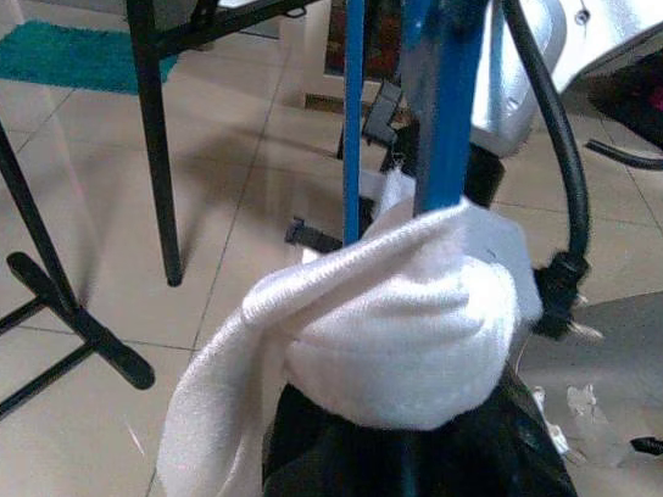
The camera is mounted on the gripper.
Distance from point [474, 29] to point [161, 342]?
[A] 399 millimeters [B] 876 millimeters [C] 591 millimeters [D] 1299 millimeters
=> B
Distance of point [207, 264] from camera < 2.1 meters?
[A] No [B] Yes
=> B
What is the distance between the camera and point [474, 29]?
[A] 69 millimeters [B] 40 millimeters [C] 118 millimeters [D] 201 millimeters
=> A
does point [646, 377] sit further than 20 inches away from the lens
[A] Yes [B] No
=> B
